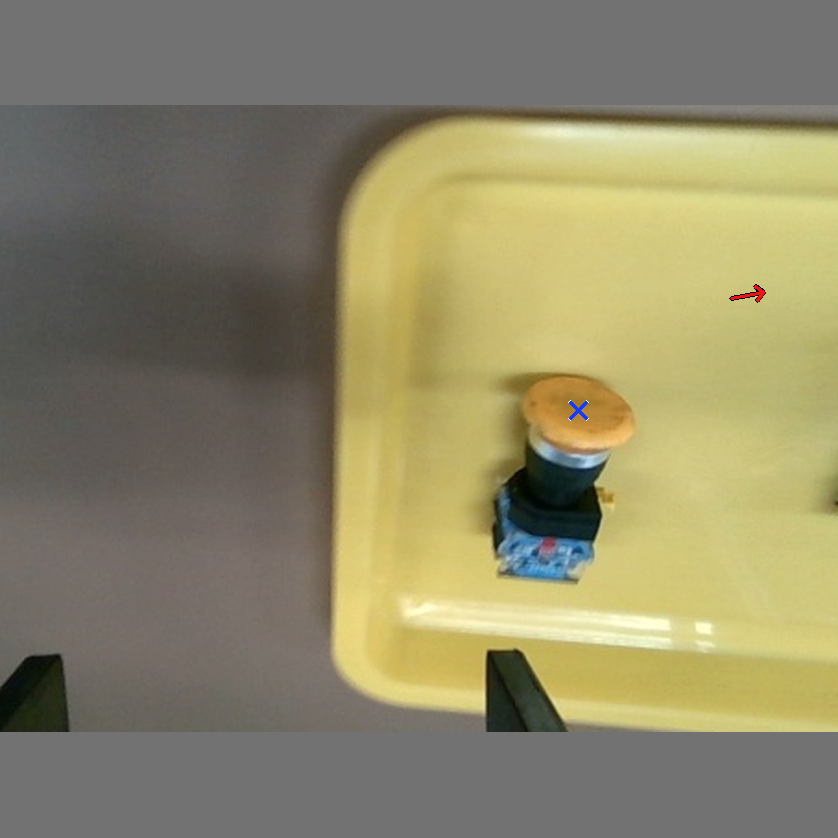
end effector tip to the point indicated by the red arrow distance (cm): 20
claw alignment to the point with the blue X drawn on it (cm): right: 10, up: 5
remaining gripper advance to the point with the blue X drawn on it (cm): 9
